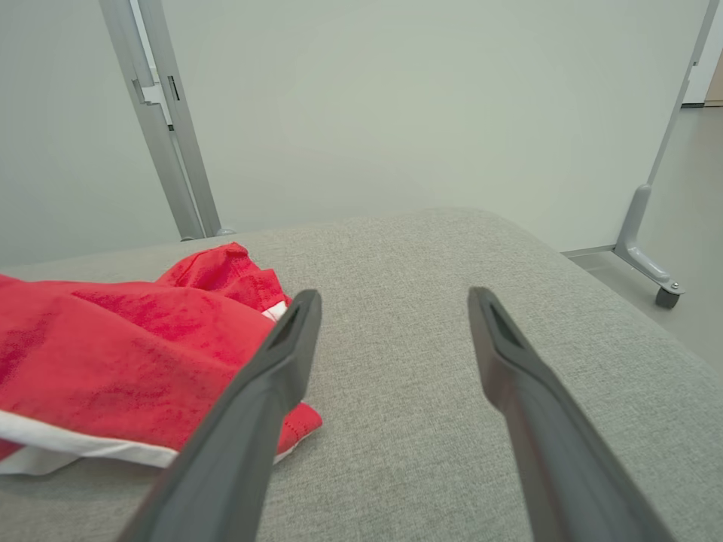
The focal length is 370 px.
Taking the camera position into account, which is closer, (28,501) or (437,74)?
(28,501)

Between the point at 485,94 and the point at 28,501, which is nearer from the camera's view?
the point at 28,501

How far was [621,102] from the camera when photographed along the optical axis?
0.71 meters

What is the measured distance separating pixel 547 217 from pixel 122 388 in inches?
34.13

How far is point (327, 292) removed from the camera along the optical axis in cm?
30.5

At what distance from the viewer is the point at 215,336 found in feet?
0.67

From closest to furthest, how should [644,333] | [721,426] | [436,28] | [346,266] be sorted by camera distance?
1. [721,426]
2. [644,333]
3. [346,266]
4. [436,28]

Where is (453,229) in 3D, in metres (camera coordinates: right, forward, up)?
(0.102, 0.408, 0.046)

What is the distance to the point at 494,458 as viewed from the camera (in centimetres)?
18.3

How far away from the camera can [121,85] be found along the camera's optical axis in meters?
0.55

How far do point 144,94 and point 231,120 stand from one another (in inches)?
4.96

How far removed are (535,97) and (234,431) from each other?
2.594 ft

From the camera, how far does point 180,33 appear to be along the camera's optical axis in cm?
54.0

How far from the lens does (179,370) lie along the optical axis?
179 millimetres

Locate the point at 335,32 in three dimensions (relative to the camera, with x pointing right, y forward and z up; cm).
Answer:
(-4.0, 57.4, 37.1)

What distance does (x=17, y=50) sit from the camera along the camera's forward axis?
50.3cm

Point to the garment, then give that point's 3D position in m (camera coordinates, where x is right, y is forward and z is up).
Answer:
(73,339), at (-0.130, 0.171, -0.031)

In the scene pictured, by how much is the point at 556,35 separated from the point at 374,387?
0.71m
